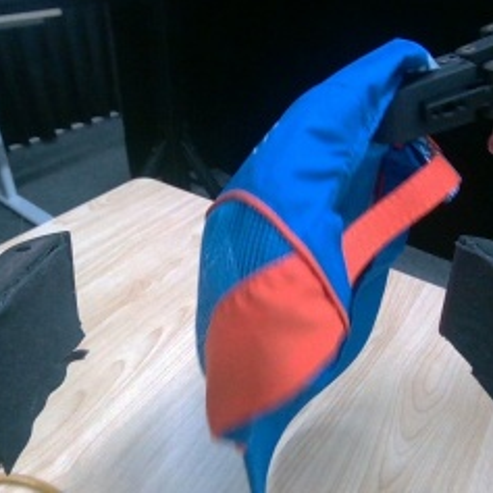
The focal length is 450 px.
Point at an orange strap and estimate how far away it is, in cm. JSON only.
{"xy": [427, 186], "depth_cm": 17.6}
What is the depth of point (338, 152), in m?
0.14
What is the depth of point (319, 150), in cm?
14.1
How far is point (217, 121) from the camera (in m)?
1.62
